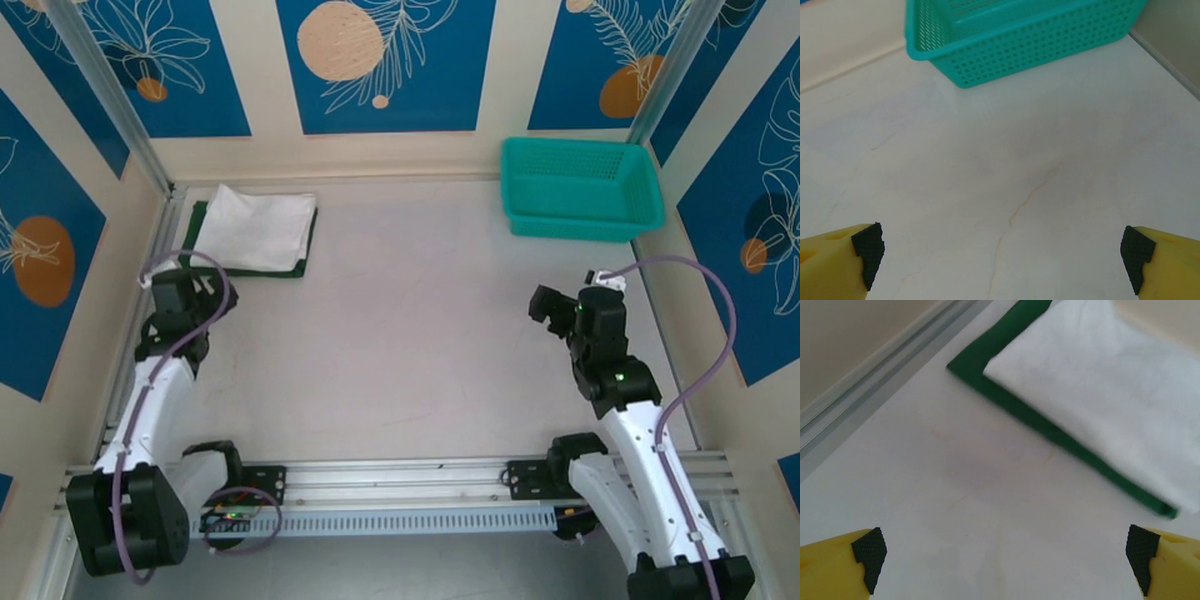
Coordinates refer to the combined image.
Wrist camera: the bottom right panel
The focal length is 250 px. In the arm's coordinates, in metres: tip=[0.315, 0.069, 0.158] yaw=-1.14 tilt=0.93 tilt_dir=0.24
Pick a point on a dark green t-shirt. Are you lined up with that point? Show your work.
Dark green t-shirt: pixel (987, 349)
Going straight down, the gripper lands at: (965, 558)
Error right in the picture ≈ 0.011 m
Error up in the picture ≈ 0.228 m
Picture right, in the arm's axes = (cos(yaw), sin(yaw)) = (cos(-1.14), sin(-1.14)) = (0.418, -0.909)
Picture up, in the arm's axes = (-sin(yaw), cos(yaw)) = (0.909, 0.418)
Move = error right × picture right + error up × picture up = 0.011 × (0.418, -0.909) + 0.228 × (0.909, 0.418) = (0.212, 0.085) m
Target = tip + move = (0.315, 0.069) + (0.212, 0.085) = (0.527, 0.154) m
Length of the move = √(0.212² + 0.085²) = 0.228 m
Lined up (within 0.02 m)? 0.228 ≥ 0.02, so no
